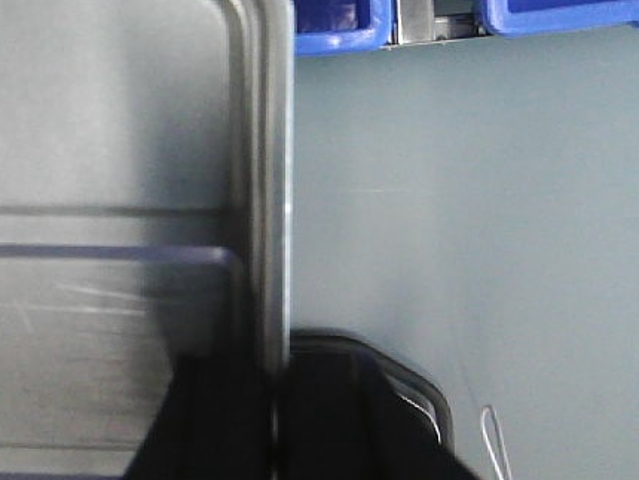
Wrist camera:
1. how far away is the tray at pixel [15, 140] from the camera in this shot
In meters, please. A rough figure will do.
Approx. 0.12 meters
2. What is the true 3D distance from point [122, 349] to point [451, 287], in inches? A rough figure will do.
Approx. 32 inches
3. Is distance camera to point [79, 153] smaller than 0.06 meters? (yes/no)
No
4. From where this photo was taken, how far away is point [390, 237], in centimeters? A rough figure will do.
Approx. 91 centimeters
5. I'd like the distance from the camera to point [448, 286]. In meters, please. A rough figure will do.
Approx. 0.92 meters
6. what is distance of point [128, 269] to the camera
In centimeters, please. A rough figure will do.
Approx. 12 centimeters
